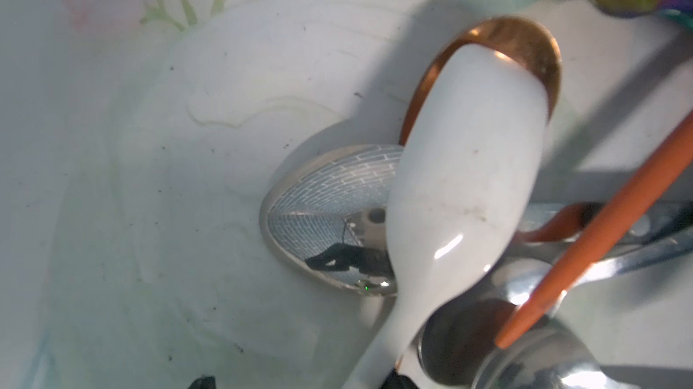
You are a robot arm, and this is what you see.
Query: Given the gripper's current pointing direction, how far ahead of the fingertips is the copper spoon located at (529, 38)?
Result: around 0.030 metres
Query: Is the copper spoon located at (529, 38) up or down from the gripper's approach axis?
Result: up
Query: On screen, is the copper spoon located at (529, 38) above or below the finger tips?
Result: above
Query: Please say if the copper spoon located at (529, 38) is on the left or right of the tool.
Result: right
